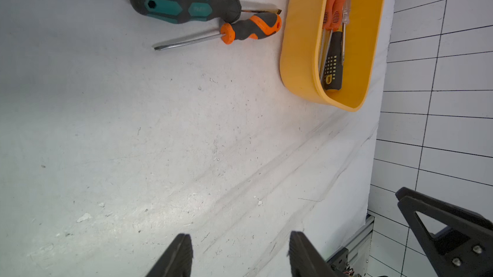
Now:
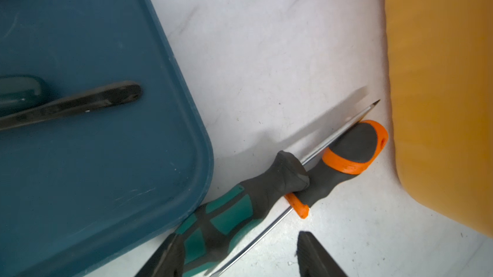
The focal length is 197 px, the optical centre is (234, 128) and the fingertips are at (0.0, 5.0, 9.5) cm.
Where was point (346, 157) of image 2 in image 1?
[262, 18]
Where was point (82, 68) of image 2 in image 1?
out of view
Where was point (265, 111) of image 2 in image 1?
out of view
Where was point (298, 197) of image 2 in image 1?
[231, 25]
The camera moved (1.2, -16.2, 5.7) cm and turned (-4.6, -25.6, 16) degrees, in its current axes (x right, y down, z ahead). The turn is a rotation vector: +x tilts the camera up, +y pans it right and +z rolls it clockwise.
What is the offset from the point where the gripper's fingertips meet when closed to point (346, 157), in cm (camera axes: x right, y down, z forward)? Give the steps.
In image 1: (262, 18)
Lens distortion: small
With the camera's turn undone = (262, 18) rotated by (4.6, 25.6, -16) degrees = (324, -40)
Parallax in y = -40 - 157 = -197 px
Pixels from centre = -40 - 128 = -168 px
Depth = (focal length * move down - pixels from centre * move ahead) / parallax = (197 * (-16.2) - (-168) * 5.7) / (-197) = (-3191.4 - (-957.6)) / (-197) = -2233.8 / (-197) = 11.3 cm
Right of the camera ≈ 6.4 cm
Down from the camera ≈ 1.5 cm
Offset = (right, down, depth) - fingertips = (6.4, 1.5, 11.3) - (0.0, 5.0, 9.5) = (6.4, -3.5, 1.8) cm
If I closed now, would that point be between the fingertips? no
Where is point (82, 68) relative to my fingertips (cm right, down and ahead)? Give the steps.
In image 1: out of view, so can't triangulate
Depth by eye ≈ 10.5 cm
Right of the camera ≈ -8.2 cm
Down from the camera ≈ -3.0 cm
Offset = (right, down, depth) - fingertips = (-8.2, -3.0, 10.5) - (0.0, 5.0, 9.5) = (-8.2, -8.0, 1.0) cm
If I closed now, would that point be between the fingertips? no
